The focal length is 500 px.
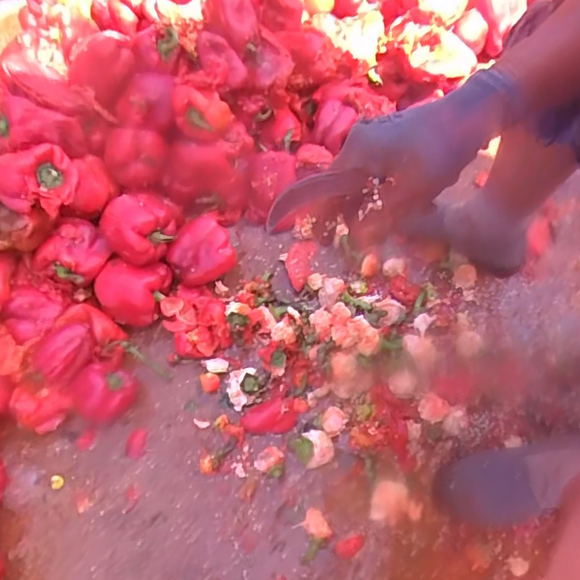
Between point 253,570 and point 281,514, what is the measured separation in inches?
3.01

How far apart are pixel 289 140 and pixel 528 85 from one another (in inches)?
21.72

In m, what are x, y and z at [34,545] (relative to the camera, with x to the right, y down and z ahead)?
(-0.339, 0.341, 0.682)

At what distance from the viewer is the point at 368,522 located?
659 mm

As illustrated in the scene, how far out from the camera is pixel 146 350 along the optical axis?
2.463 feet

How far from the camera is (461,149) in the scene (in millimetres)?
338

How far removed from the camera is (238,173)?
0.800 meters

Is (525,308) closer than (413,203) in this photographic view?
No

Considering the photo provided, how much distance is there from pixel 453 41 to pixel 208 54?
0.460 meters

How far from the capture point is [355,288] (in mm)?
795

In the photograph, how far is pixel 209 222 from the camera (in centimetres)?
77.9

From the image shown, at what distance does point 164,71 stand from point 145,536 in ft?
2.226

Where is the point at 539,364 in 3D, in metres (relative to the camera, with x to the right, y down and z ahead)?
(0.368, 0.110, 0.716)

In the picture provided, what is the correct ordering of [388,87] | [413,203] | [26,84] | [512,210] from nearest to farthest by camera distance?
[413,203] → [512,210] → [26,84] → [388,87]

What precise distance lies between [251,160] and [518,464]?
1.902ft

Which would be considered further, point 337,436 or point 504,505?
point 337,436

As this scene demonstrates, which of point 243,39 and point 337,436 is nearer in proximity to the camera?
point 337,436

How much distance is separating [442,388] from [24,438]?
1.976 feet

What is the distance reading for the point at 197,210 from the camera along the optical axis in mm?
875

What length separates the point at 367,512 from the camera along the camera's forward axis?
0.659 metres

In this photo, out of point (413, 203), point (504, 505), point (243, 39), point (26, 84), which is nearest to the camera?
point (413, 203)

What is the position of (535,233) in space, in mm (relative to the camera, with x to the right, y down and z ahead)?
(409, -94, 814)

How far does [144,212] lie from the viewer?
2.352ft
